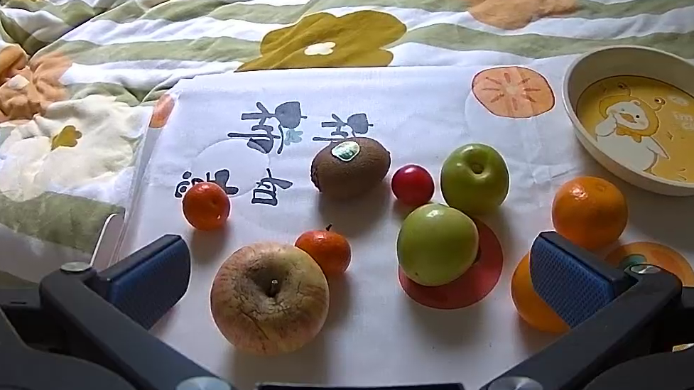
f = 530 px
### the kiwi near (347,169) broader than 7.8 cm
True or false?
False

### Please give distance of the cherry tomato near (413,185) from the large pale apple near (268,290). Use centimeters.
14.6 cm

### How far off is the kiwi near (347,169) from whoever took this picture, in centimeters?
39.2 cm

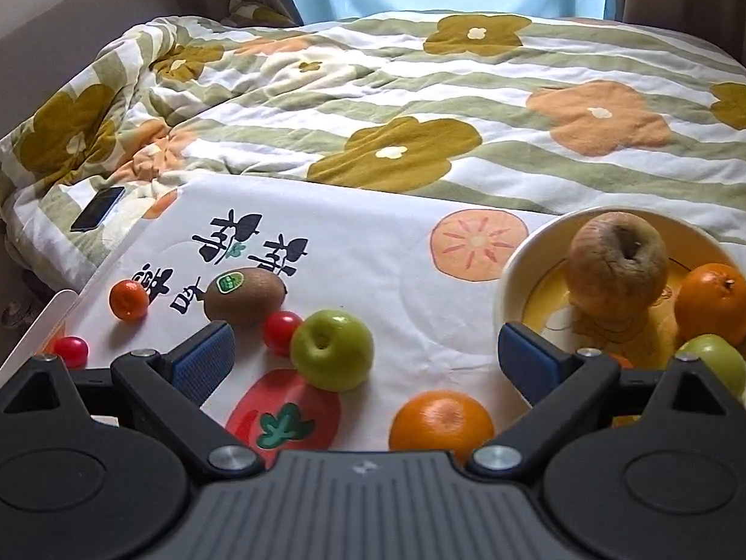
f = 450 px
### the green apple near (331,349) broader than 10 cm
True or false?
False

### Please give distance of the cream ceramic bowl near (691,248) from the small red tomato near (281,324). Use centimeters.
31.0 cm

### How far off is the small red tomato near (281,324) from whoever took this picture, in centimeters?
30.4 cm

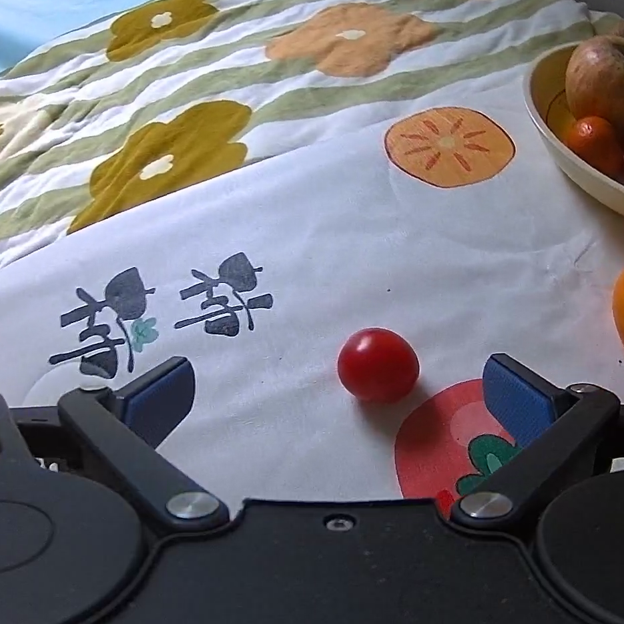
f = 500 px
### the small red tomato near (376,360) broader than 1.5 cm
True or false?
True

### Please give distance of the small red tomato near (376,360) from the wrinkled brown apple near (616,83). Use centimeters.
20.6 cm

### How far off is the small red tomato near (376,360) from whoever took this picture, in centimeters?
19.3 cm

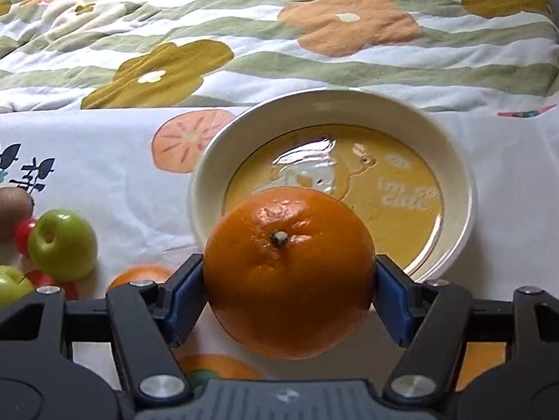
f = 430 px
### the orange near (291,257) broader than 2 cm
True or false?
True

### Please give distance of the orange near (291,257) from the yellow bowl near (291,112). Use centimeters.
25.1 cm

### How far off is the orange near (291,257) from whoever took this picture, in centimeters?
11.1 cm

